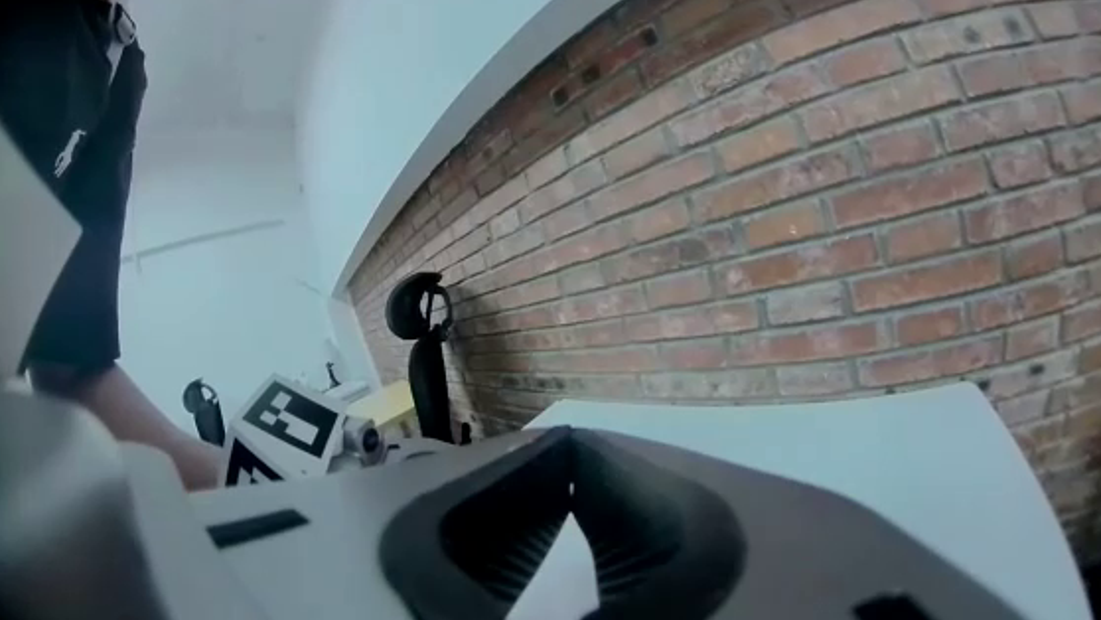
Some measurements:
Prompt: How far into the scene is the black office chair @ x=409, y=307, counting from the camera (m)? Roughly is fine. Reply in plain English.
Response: The black office chair @ x=409, y=307 is at a depth of 0.66 meters.

